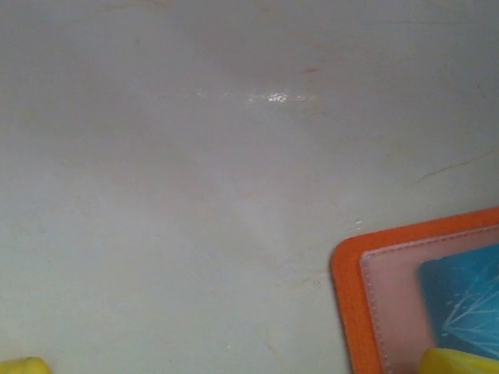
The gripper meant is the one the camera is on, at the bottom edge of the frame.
[request] left or right of the jaws: the card @ (475, 297)
[reply] right
[request] Can you tell how far the card @ (475, 297) is from the camera in cm? Digits only.
[reply] 10.3
